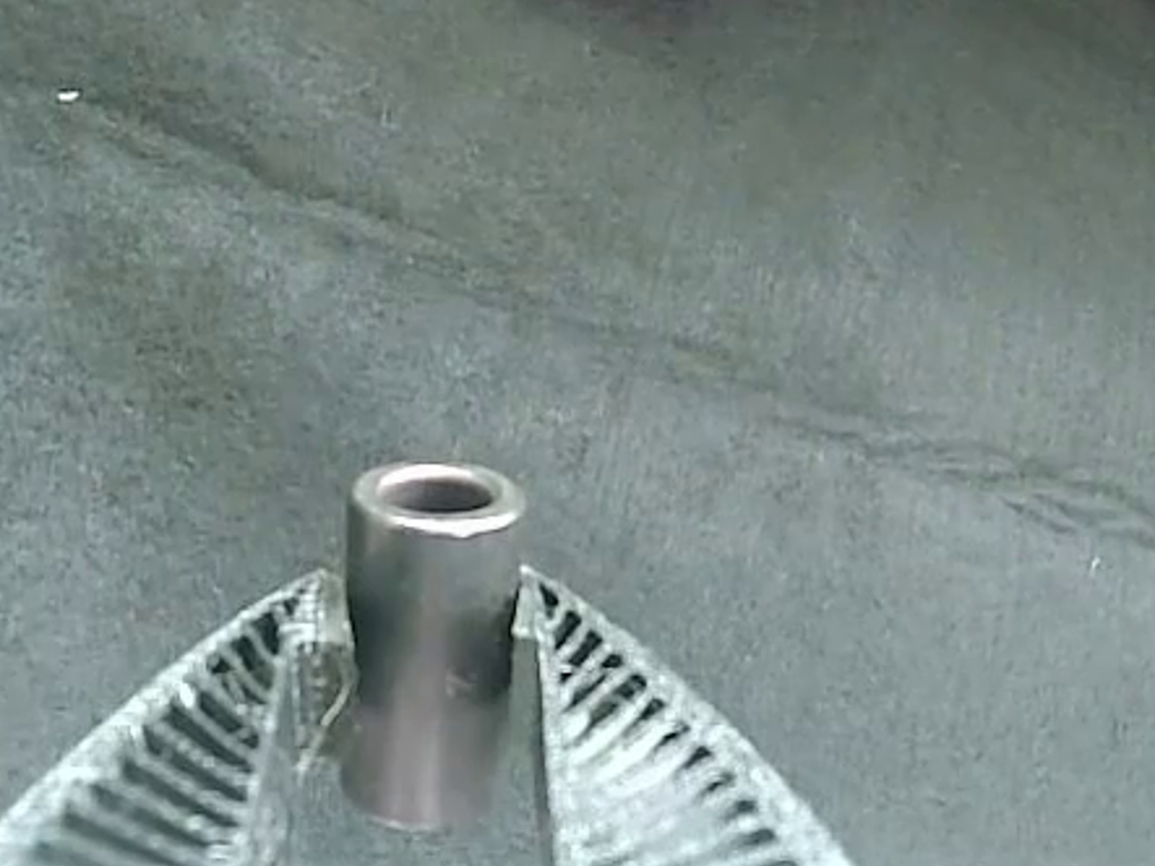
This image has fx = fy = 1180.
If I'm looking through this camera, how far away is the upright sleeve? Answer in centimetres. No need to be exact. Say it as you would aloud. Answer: Twelve centimetres
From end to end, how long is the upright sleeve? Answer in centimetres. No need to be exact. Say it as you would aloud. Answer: Four centimetres
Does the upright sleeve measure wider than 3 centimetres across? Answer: No
